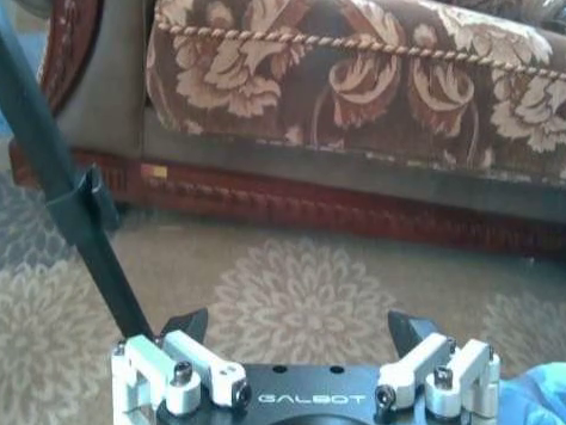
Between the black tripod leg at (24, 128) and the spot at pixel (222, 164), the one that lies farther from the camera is the spot at pixel (222, 164).
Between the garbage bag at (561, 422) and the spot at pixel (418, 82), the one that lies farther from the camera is the spot at pixel (418, 82).
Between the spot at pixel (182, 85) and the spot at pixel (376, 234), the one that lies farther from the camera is the spot at pixel (376, 234).
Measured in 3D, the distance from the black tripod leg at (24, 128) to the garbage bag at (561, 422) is 22.0 inches.
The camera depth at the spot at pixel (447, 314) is 37.1 inches.
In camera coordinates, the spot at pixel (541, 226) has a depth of 38.7 inches.
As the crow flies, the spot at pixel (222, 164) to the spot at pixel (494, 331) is 27.9 inches.
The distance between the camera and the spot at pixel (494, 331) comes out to 36.8 inches.
